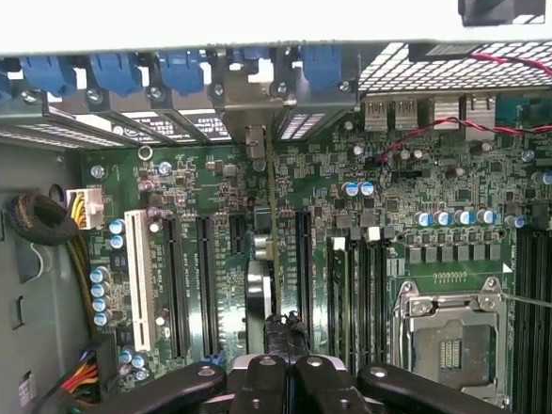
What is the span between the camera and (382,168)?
0.769 ft

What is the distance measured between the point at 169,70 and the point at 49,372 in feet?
0.587

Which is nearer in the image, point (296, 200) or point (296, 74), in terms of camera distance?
point (296, 74)

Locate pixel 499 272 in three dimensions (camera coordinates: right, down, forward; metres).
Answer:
(0.146, 0.043, 0.243)

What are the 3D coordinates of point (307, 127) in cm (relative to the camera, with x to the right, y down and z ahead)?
(1.5, -3.7, 17.6)

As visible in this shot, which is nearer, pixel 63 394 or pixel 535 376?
pixel 63 394

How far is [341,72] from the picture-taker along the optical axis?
4.66 inches

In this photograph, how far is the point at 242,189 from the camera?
9.12 inches

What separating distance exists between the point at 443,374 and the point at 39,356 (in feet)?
0.797

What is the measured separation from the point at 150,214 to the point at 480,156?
0.209 metres

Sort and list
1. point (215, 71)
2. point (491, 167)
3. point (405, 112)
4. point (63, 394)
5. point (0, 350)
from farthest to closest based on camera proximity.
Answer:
point (491, 167), point (405, 112), point (63, 394), point (0, 350), point (215, 71)

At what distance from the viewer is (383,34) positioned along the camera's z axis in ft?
0.267

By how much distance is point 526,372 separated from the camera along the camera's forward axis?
0.810 ft

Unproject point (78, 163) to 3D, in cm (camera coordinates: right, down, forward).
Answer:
(-12.2, -2.7, 22.6)

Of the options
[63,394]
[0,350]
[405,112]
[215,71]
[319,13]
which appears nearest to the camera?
[319,13]

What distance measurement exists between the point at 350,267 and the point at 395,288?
0.034m

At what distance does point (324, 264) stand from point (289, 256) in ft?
0.077

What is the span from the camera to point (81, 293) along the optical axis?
0.752ft

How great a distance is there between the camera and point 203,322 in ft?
0.768

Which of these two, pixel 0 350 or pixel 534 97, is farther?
pixel 534 97

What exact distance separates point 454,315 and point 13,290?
9.93 inches

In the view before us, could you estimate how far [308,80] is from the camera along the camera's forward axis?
11.6cm

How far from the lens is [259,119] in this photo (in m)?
0.146
